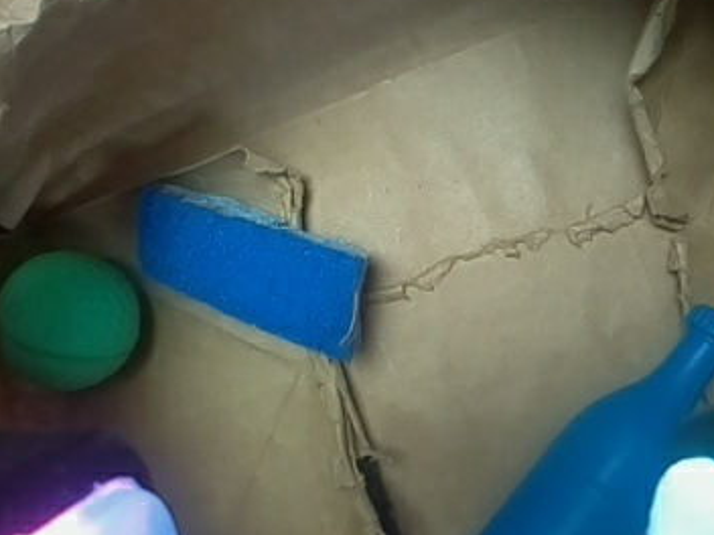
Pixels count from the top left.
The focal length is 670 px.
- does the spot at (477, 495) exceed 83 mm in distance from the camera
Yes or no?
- Yes
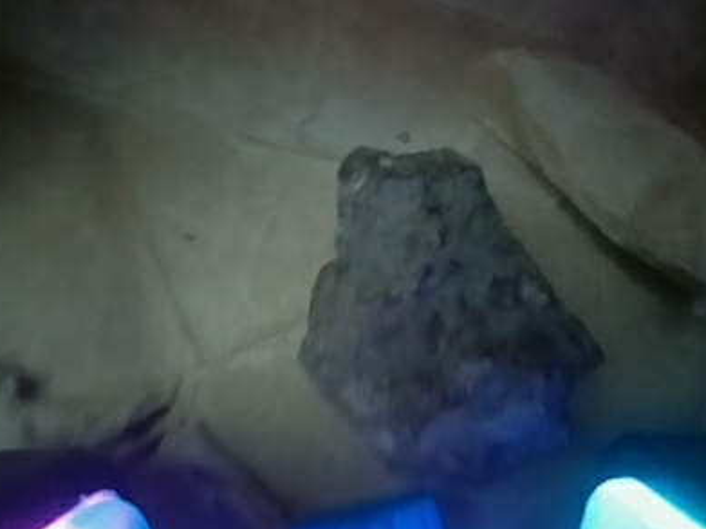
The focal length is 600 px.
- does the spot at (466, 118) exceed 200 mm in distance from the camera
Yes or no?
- No
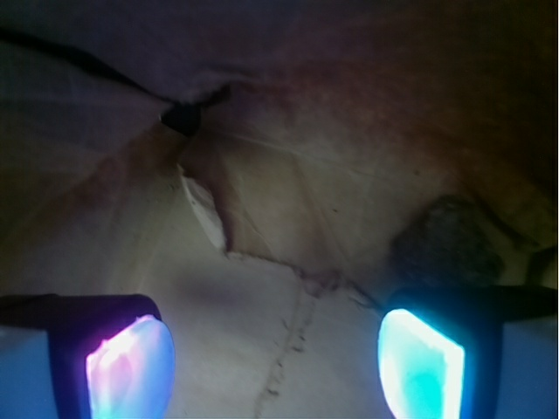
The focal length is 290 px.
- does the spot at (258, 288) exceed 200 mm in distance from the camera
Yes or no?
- No
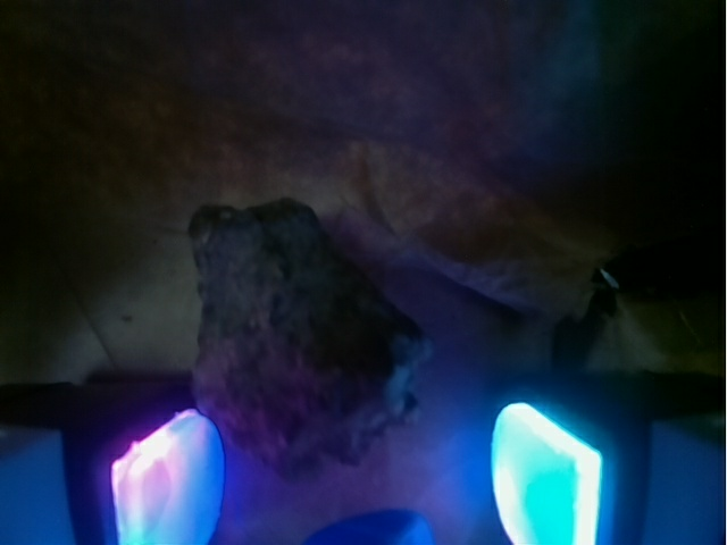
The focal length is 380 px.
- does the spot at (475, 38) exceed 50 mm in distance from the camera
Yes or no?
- Yes
